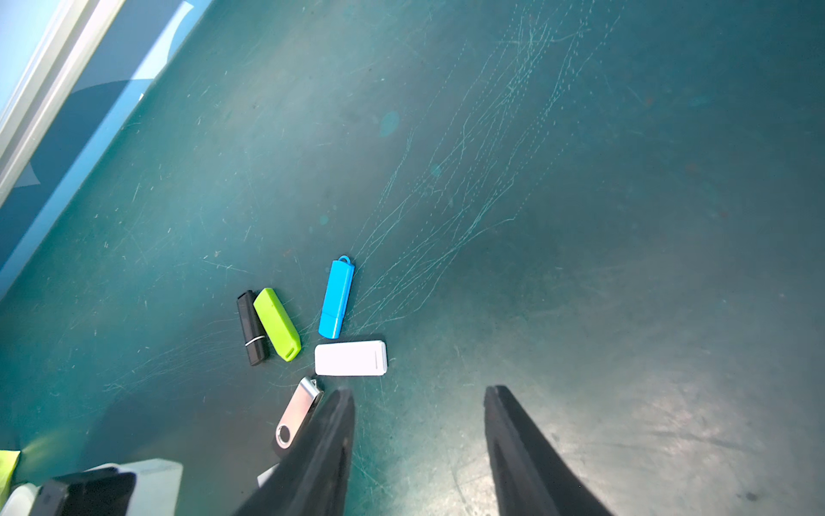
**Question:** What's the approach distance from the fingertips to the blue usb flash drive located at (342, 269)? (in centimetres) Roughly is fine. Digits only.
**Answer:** 12

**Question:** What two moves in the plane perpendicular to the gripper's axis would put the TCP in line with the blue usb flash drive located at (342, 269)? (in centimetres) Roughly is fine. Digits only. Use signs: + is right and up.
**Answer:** [-5, -2]

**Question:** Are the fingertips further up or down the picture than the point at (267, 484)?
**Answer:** up

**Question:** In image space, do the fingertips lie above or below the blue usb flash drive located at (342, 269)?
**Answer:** below

